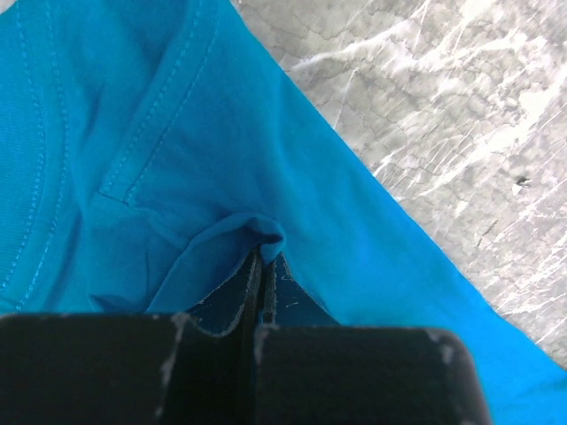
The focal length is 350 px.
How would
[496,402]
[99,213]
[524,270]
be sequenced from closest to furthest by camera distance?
[99,213] < [524,270] < [496,402]

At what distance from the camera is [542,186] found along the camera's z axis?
23.0 cm

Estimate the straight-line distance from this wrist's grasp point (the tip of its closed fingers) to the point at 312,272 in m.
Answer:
0.040

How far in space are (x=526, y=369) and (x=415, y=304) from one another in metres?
0.215

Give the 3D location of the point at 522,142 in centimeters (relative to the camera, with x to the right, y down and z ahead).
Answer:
(14.2, -4.3, 20.3)

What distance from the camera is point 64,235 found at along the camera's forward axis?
12.6 centimetres

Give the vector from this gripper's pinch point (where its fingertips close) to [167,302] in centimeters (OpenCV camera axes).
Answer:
(-4.5, 2.1, 0.5)

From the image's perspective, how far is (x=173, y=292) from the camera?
0.153 metres

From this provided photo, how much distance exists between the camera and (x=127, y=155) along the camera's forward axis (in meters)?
0.121

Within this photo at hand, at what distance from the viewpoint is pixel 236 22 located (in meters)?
0.115

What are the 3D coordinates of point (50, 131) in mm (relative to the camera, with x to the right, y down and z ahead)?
(-75, -27, 110)

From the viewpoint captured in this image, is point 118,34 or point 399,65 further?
point 399,65

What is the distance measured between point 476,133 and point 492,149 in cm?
1.9

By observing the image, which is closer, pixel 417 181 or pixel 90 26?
pixel 90 26

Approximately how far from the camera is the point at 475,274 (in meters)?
0.245

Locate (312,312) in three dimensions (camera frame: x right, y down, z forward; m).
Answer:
(0.007, 0.023, 0.082)

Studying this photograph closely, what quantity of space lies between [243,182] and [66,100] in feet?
0.216

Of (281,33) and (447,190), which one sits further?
(447,190)

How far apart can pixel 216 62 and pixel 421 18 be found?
0.092 m

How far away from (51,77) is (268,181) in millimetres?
81

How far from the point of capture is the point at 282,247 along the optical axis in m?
0.151

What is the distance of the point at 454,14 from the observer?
15.0 cm

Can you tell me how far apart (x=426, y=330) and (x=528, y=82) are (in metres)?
0.209

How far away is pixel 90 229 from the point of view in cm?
12.7

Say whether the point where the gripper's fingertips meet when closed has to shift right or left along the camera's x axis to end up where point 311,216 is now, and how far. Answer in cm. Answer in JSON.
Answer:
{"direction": "right", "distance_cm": 1.9}

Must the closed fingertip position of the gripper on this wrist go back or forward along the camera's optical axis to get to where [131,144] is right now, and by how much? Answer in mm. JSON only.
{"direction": "back", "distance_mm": 29}

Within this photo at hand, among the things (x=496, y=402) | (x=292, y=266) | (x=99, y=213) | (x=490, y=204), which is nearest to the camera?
(x=99, y=213)
